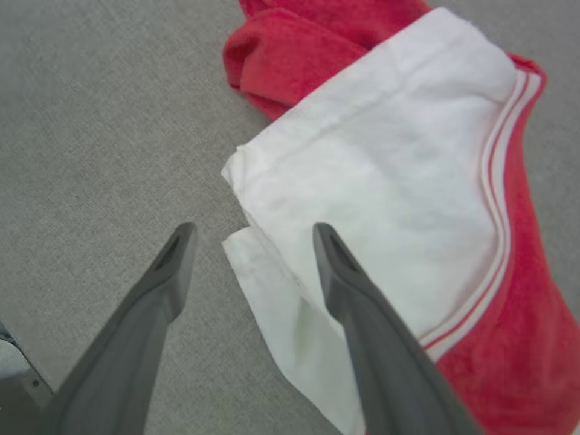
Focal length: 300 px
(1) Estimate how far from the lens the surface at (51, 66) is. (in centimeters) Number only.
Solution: 15.4
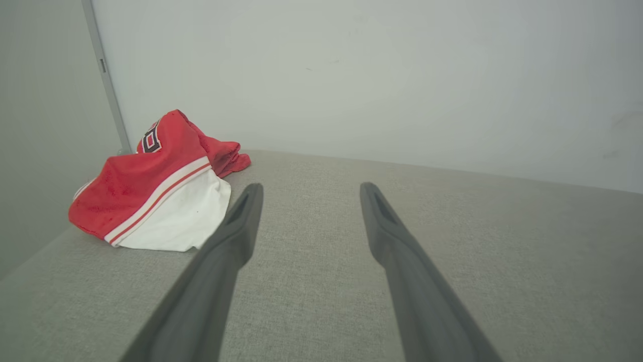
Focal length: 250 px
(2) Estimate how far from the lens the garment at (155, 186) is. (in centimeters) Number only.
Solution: 30.9
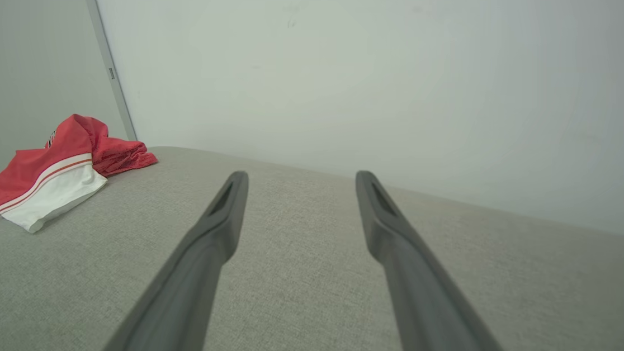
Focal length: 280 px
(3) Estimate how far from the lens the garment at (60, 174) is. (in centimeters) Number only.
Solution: 40.4
